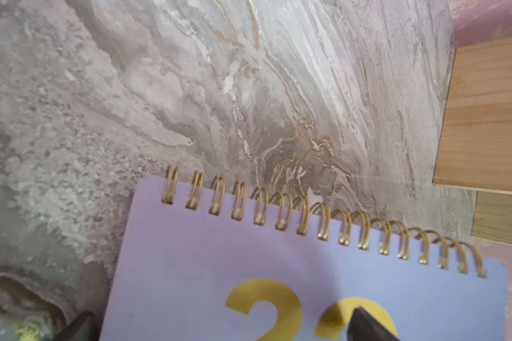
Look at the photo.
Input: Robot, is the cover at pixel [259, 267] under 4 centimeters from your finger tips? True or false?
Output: True.
